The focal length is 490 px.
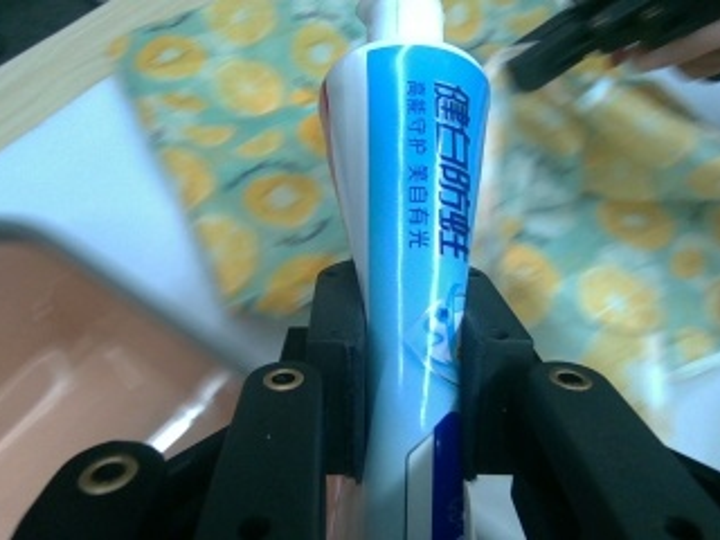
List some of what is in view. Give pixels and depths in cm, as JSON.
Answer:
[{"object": "tube", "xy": [406, 212], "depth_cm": 9.0}]

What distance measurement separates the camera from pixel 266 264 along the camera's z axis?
10.45 inches

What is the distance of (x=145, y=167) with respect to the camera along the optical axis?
29.8 centimetres

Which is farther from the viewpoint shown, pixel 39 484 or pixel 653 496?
pixel 39 484

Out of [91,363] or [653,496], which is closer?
[653,496]

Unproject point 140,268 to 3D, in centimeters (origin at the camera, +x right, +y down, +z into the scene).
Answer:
(-12.0, -0.1, 26.5)

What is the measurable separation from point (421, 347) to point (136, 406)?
190 millimetres

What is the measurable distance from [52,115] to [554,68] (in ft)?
1.055

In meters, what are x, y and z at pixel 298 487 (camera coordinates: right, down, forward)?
(-0.007, 0.023, 0.052)

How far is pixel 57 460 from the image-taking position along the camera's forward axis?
0.699 ft

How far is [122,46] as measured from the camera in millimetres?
342

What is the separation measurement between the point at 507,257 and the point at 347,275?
0.196m

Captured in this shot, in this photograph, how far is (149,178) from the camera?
11.56 inches

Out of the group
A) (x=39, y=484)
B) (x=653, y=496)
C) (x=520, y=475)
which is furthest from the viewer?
(x=39, y=484)

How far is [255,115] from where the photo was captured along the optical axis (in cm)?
33.0

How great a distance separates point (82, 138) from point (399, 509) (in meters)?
0.324

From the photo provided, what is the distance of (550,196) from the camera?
312mm

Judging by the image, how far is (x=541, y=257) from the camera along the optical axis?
11.30 inches
